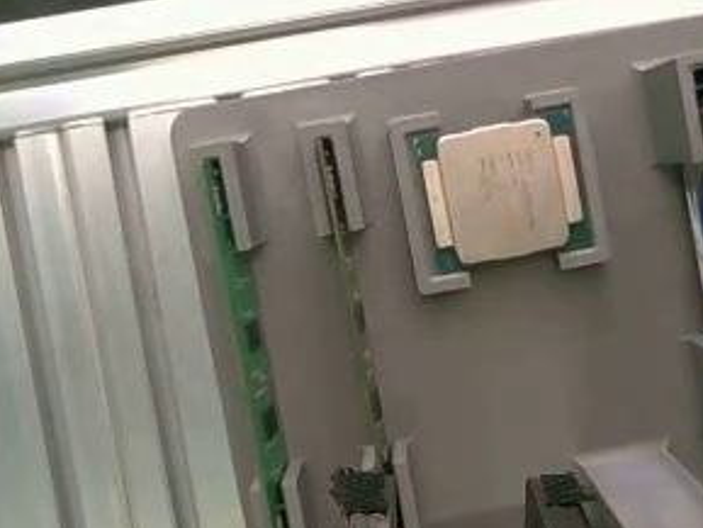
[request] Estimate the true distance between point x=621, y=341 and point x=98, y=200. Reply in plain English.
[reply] Around 7.3 inches, point to point.
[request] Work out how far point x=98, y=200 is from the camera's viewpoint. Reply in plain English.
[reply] About 13.2 inches from the camera.
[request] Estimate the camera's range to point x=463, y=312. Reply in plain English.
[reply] Roughly 12.8 inches from the viewpoint.
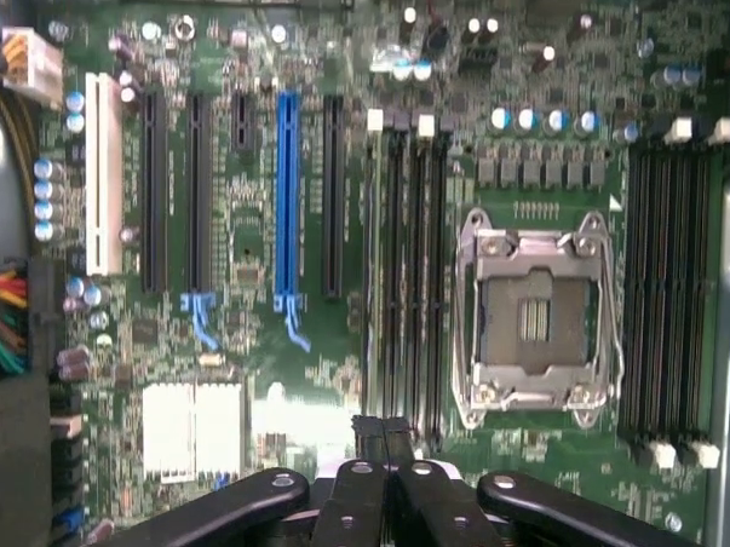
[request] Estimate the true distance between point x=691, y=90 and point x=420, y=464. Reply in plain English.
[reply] Around 8.9 inches, point to point.
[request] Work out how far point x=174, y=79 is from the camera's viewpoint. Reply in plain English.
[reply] About 8.6 inches from the camera.
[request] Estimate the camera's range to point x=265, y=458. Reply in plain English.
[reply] Roughly 8.9 inches from the viewpoint.
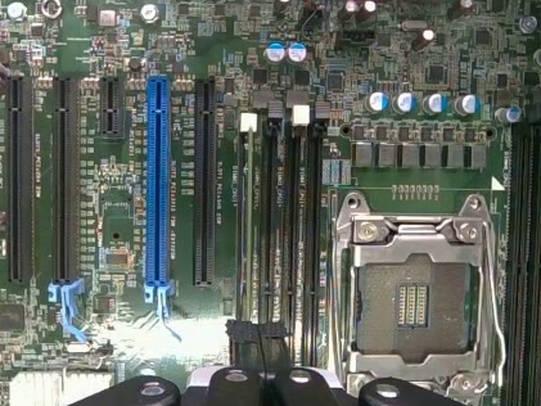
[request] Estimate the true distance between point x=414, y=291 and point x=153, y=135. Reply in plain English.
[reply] Around 5.4 inches, point to point.
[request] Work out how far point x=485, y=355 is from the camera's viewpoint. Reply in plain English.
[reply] About 9.6 inches from the camera.
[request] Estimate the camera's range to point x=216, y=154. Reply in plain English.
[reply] Roughly 8.9 inches from the viewpoint.
